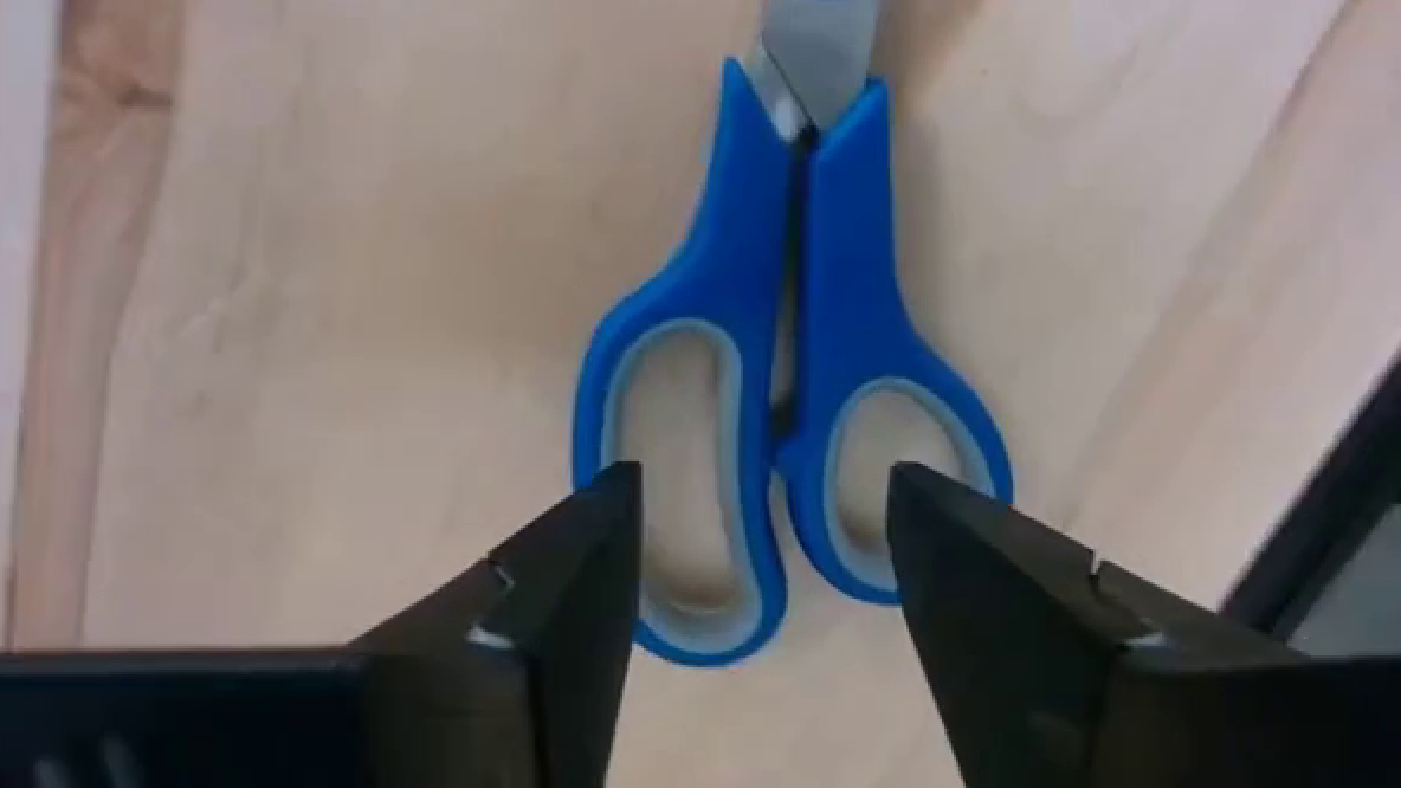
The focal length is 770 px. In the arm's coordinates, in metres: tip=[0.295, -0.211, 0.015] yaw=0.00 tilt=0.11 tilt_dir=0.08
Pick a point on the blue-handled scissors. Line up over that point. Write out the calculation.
Blue-handled scissors: pixel (838, 292)
Spot straight below the gripper: (760, 450)
Gap right in the image ≈ 0.011 m
Gap up in the image ≈ 0.026 m
Image right, in the arm's axes = (cos(yaw), sin(yaw)) = (cos(0.00), sin(0.00)) = (1.000, 0.000)
Image up, in the arm's axes = (-sin(yaw), cos(yaw)) = (0.000, 1.000)
Move = gap right × image right + gap up × image up = 0.011 × (1.000, 0.000) + 0.026 × (0.000, 1.000) = (0.011, 0.026) m
Goal = tip + move = (0.295, -0.211) + (0.011, 0.026) = (0.306, -0.185) m
Distance to move = √(0.011² + 0.026²) = 0.028 m
Lined up before moving (within 0.02 m)? 0.028 ≥ 0.02, so no
